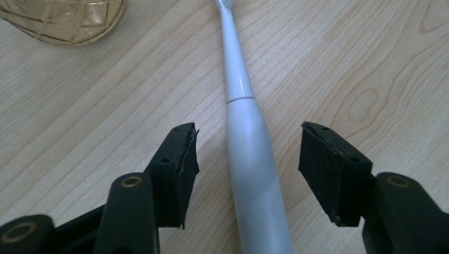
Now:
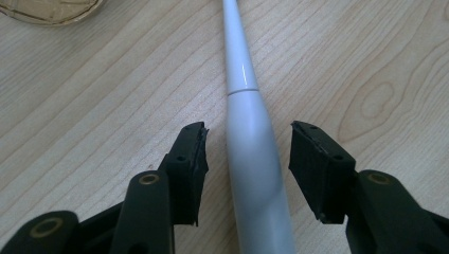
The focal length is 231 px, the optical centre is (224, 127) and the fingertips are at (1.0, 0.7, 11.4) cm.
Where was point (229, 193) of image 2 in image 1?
[230, 191]
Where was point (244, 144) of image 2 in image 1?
[243, 148]
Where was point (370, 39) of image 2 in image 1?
[354, 51]
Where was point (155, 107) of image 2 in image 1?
[162, 115]
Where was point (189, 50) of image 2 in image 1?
[192, 64]
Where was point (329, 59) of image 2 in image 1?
[318, 69]
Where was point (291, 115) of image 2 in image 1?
[285, 120]
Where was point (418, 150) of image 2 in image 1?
[403, 150]
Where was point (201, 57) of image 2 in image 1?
[203, 70]
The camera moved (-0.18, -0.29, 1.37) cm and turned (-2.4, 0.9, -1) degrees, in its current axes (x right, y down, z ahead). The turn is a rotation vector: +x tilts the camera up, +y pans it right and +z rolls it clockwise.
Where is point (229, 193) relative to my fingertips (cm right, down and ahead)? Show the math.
In image 1: (230, 191)
Lens distortion: small
With the camera's turn undone = (230, 191) rotated by (2.4, -0.9, 1) degrees = (225, 181)
Parallax in y = 181 − 193 = -12 px
Pixels from centre = 181 − 127 = 54 px
Depth = (focal length × move down − pixels from centre × move ahead) ÷ parallax = (231 × (-0.29) − 54 × 1.37) ÷ (-12) = (-66.99 − 73.98) ÷ (-12) = -140.97 ÷ (-12) = 11.7 cm
Right of the camera = (x − centre x) × depth ÷ focal length = (229 − 224) × 11.7 ÷ 231 = 0.3 cm
Down from the camera = (y − centre y) × depth ÷ focal length = (193 − 127) × 11.7 ÷ 231 = 3.3 cm
From the fingertips = (right, down, depth) − fingertips = (0.3, 3.3, 11.7) − (1.0, 0.7, 11.4) = (-0.7, 2.6, 0.3) cm
If I closed now, would that point be between the fingertips? no
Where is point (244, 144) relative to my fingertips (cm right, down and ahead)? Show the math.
In image 1: (243, 148)
Lens distortion: small
With the camera's turn undone = (243, 148) rotated by (2.4, -0.9, 1) degrees = (239, 139)
Parallax in x = 239 − 244 = -5 px, too small to triangulate
Depth by eye ≈ 10.5 cm
Right of the camera = (x − centre x) × depth ÷ focal length = (244 − 224) × 10.5 ÷ 231 = 0.9 cm
Down from the camera = (y − centre y) × depth ÷ focal length = (144 − 127) × 10.5 ÷ 231 = 0.8 cm
From the fingertips = (right, down, depth) − fingertips = (0.9, 0.8, 10.5) − (1.0, 0.7, 11.4) = (-0.1, 0.1, -0.9) cm
If I closed now, would that point be between the fingertips? yes
